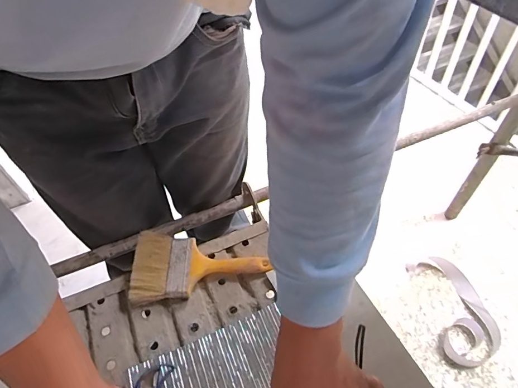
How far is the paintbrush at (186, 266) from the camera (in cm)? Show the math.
Edges: (136, 246), (272, 269)
Physical size across the line of sight ≈ 21.2 cm
Size in pixels = √((272 - 136)² + (269 - 246)²) = 138 px
Focal length ≈ 360 px
Depth = focal length × physical size / size in pixels = 360 × 21.2 / 138 = 55.3 cm
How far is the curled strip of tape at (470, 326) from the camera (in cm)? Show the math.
Edges: (430, 256), (480, 365)
Physical size across the line of sight ≈ 33.9 cm
Size in pixels = √((480 - 430)² + (365 - 256)²) = 120 px
Depth = focal length × physical size / size in pixels = 360 × 33.9 / 120 = 101.7 cm
